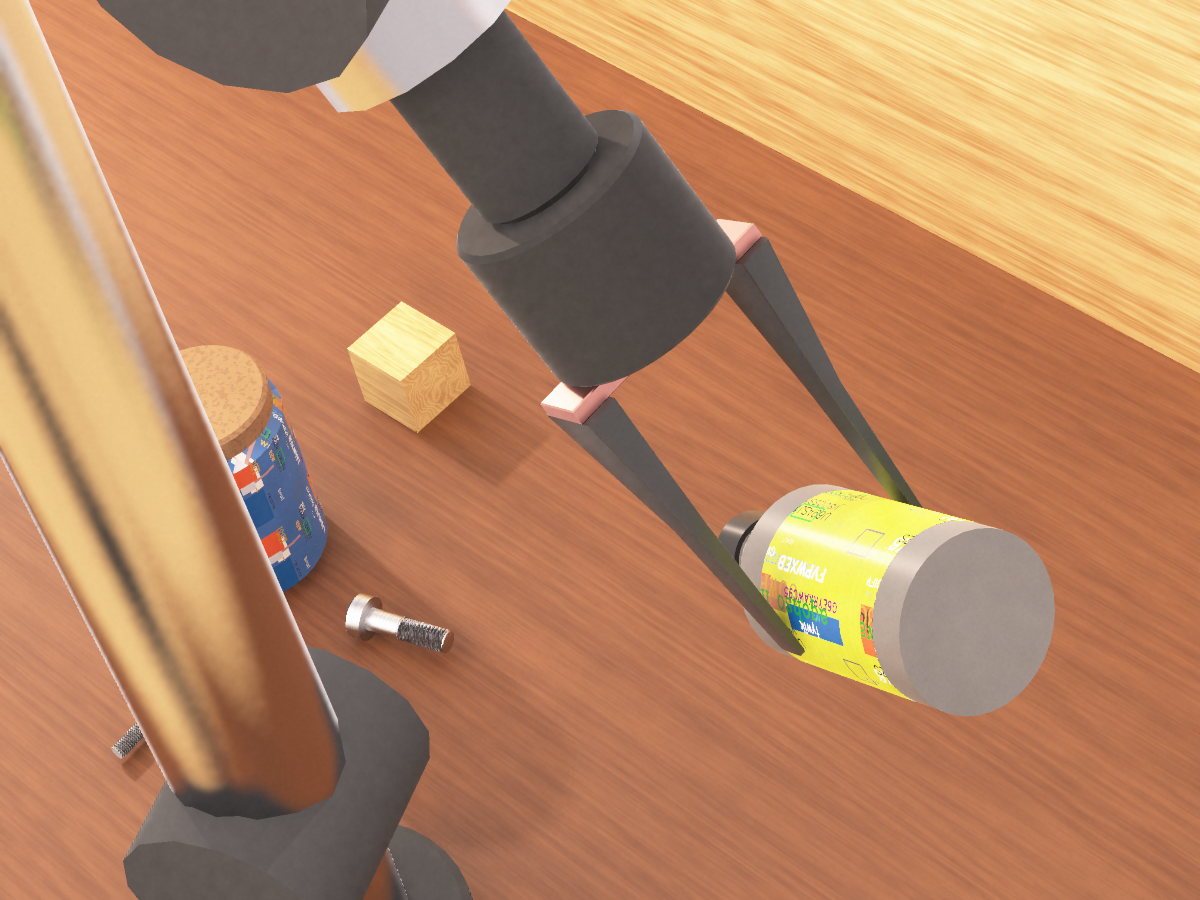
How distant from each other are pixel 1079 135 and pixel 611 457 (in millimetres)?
920

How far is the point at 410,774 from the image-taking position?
4.324 ft

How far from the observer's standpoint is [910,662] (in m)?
0.972

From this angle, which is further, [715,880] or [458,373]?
[458,373]

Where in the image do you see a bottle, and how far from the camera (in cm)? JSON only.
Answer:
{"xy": [899, 595], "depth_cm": 97.1}

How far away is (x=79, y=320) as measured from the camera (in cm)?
105.2

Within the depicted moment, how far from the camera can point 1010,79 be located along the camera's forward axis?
185.0 cm

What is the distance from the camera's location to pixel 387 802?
1301mm

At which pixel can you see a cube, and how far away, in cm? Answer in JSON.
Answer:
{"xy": [409, 366], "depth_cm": 160.4}

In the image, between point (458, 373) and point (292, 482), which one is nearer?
point (292, 482)

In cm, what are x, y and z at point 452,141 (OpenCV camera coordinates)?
(-4.5, -9.3, 93.3)

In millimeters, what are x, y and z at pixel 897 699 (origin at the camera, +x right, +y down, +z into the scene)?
(141, 118, 1462)

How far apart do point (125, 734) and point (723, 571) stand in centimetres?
58.7

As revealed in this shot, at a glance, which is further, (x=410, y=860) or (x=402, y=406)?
(x=402, y=406)

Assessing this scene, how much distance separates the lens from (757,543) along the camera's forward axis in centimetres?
104.4

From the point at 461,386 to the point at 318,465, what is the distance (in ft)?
0.284

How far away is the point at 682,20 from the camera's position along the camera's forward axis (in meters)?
2.081

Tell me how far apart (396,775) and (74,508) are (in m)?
0.248

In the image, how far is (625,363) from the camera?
956 millimetres
